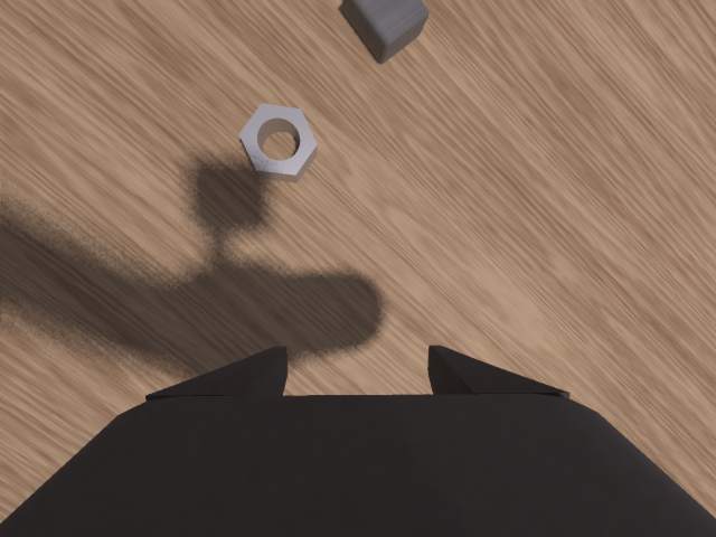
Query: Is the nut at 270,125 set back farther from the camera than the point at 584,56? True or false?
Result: false
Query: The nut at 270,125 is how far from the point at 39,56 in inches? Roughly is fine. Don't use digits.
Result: five inches
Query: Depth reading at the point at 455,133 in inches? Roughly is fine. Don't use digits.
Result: nine inches
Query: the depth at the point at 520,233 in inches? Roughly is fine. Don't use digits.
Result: nine inches
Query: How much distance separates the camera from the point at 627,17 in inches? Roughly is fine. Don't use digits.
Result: nine inches
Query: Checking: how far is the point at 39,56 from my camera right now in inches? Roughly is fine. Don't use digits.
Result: seven inches
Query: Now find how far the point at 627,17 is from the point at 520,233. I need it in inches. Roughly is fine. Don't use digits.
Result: seven inches
